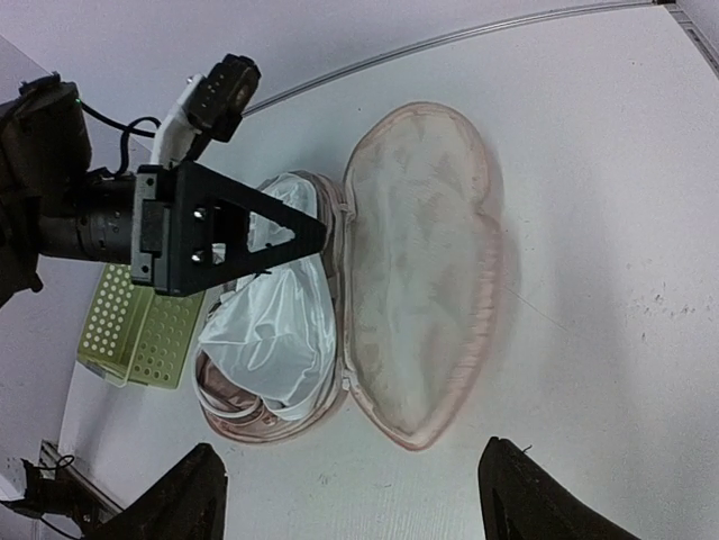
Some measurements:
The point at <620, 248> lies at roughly 10.4 inches from the camera.
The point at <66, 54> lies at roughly 22.8 inches from the camera.
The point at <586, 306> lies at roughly 10.3 inches from the camera.
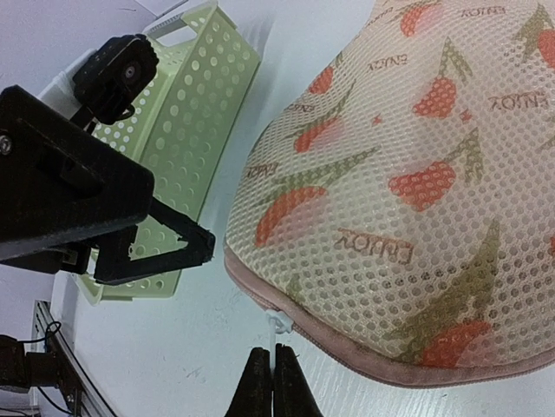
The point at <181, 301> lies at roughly 10.6 inches from the camera.
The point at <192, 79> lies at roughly 9.2 inches from the camera.
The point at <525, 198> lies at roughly 2.4 inches from the camera.
